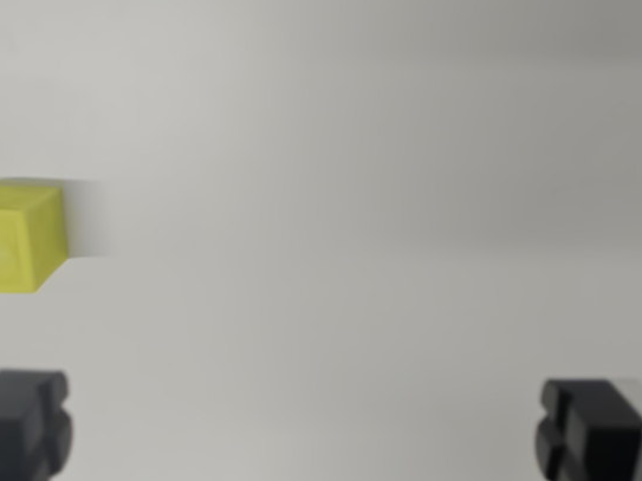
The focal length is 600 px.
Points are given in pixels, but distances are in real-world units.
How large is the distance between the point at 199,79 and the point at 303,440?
28.7 centimetres

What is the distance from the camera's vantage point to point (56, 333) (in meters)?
0.445

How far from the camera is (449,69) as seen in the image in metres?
0.378

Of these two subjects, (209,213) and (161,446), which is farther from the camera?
(161,446)

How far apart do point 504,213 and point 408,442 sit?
0.199m

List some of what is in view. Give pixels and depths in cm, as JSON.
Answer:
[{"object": "small yellow plastic cube", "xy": [1, 238], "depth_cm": 36.4}, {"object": "plain pale grey table", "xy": [370, 183], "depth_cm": 40.4}]

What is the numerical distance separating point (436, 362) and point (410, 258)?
88mm

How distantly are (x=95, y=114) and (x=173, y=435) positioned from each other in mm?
255

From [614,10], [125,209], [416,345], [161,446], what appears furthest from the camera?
[161,446]

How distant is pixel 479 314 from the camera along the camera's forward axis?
43.9 centimetres

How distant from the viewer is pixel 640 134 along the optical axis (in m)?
0.393

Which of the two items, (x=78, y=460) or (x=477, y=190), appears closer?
(x=477, y=190)

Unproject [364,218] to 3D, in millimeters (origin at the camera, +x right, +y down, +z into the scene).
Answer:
(30, -16, 413)

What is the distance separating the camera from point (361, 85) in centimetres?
38.2

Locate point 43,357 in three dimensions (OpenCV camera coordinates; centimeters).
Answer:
(-21.0, 8.8, 45.2)

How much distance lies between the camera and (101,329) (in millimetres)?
444

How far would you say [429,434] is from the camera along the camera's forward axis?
1.562 ft

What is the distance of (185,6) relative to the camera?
1.198 ft
